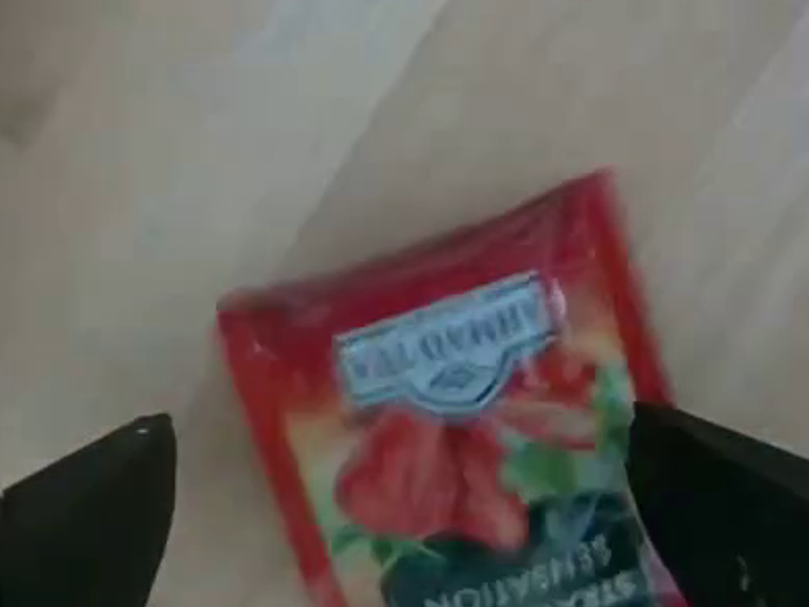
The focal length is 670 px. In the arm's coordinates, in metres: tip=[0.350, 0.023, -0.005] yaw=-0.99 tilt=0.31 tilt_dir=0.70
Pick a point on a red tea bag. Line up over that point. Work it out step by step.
Red tea bag: pixel (443, 367)
Where the gripper would land: (398, 424)
Offset right in the image: about 0.008 m
Offset up in the image: about 0.010 m
Image right, in the arm's axes = (cos(yaw), sin(yaw)) = (cos(-0.99), sin(-0.99)) = (0.549, -0.836)
Image up, in the arm's axes = (-sin(yaw), cos(yaw)) = (0.836, 0.549)
Move = offset right * image right + offset up * image up = 0.008 * (0.549, -0.836) + 0.010 * (0.836, 0.549) = (0.013, -0.001) m
Target = tip + move = (0.350, 0.023) + (0.013, -0.001) = (0.363, 0.022) m
Distance to move = sqrt(0.013^2 + (-0.001)^2) = 0.013 m
Already lined up (within 0.02 m)? 0.013 < 0.02, so yes
